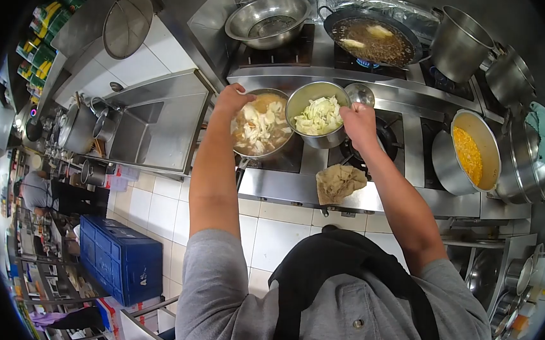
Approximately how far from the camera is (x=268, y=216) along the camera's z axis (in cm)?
145.5

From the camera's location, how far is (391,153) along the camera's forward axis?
64.8cm

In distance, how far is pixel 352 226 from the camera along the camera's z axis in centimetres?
129.7

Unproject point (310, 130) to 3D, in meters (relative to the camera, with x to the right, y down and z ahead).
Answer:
(0.094, -0.099, 0.480)

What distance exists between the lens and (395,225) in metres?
0.32

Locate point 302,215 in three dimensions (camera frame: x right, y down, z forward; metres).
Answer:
(0.221, 0.329, 1.394)

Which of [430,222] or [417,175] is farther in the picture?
[417,175]

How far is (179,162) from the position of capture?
75.5cm

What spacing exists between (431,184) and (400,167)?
14.8cm

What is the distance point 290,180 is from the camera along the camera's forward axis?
0.81 meters

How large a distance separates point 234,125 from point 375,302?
72.4 centimetres

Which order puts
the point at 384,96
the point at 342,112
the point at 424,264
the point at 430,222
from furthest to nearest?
the point at 384,96, the point at 342,112, the point at 430,222, the point at 424,264

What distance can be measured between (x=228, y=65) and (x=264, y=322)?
896mm

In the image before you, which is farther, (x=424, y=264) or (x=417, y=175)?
(x=417, y=175)

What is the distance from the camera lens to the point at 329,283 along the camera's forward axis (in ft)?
0.82

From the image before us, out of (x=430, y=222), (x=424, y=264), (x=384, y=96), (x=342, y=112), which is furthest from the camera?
(x=384, y=96)

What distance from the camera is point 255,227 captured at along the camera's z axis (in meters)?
1.44

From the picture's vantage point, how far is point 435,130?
57.9cm

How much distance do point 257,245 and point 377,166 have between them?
1250mm

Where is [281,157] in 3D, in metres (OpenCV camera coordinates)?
(0.032, -0.047, 0.715)

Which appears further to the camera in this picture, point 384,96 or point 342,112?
point 384,96

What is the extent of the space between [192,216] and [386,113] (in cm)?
75.2

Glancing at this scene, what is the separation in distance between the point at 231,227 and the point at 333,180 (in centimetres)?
43.4
